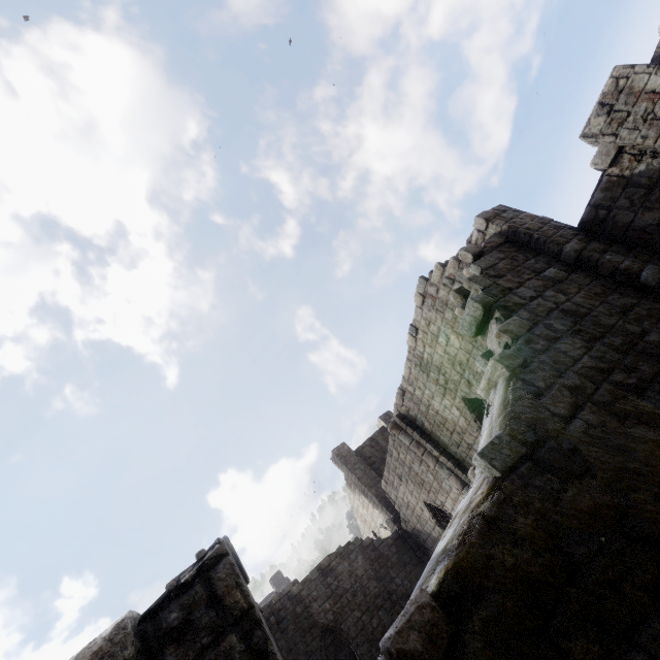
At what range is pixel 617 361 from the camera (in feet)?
16.6

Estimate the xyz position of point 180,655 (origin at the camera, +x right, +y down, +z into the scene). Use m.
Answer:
(-1.03, 2.24, 2.27)

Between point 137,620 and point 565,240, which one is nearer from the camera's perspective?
point 137,620

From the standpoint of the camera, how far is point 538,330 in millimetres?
5660

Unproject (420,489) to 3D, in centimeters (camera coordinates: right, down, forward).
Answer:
(463, 818, 1694)

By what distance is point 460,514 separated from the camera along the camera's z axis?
3.70m

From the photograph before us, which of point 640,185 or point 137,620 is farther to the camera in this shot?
point 640,185

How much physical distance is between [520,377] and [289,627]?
20.3 m

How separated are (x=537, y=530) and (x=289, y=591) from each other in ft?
67.3

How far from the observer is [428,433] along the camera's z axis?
1455 cm

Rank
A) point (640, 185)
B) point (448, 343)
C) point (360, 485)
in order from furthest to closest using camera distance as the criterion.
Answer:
point (360, 485)
point (448, 343)
point (640, 185)

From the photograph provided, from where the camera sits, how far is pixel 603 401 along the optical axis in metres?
4.47

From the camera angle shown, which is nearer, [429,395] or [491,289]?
[491,289]

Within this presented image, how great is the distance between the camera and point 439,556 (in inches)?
130

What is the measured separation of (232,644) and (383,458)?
24.4m

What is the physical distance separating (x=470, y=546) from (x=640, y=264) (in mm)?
6936

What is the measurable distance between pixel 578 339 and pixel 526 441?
2.53 metres

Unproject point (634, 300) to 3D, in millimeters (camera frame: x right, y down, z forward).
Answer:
(5746, -554, 6223)

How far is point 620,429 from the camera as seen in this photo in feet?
13.5

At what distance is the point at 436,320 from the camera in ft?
37.4

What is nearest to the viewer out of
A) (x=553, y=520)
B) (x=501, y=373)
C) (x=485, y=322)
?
(x=553, y=520)

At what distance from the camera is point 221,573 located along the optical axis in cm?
262

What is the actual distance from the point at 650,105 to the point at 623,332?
15.1ft
